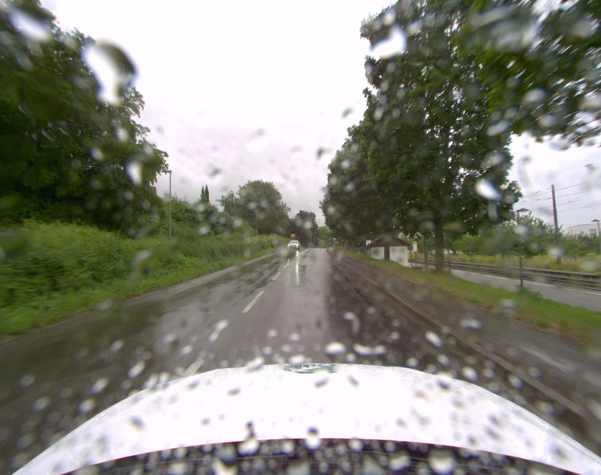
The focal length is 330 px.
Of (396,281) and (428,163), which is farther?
(428,163)

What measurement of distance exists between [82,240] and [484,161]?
1319 cm

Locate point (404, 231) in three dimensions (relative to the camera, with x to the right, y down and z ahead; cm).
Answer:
(647, -34, 2025)

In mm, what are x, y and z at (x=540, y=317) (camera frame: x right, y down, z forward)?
(3825, 1260, 5117)

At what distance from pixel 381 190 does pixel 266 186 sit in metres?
59.3

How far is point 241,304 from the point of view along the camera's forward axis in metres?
7.98

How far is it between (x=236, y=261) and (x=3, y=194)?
40.4ft

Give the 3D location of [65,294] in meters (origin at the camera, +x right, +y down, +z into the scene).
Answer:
(-5.63, 1.35, 7.89)

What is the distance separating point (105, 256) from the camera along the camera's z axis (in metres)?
10.2

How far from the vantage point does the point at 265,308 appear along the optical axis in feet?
24.5

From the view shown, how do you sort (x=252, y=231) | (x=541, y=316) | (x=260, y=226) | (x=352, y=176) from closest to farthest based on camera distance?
(x=541, y=316) → (x=352, y=176) → (x=252, y=231) → (x=260, y=226)

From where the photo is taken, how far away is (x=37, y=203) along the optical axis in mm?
16632

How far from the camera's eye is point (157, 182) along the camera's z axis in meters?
20.1

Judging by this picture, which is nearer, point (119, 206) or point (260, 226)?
point (119, 206)

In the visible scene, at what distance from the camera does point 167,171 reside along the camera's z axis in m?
21.7

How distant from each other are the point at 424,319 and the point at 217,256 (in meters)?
17.6

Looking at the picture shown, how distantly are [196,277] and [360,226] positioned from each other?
54.5ft

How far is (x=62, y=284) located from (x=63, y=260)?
58cm

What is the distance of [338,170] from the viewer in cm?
2431

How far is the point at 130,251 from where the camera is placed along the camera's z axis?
1422cm

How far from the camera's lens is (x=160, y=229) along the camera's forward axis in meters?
29.9

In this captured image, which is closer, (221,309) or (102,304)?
(221,309)

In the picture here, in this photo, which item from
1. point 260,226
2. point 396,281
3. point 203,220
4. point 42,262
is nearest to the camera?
point 42,262
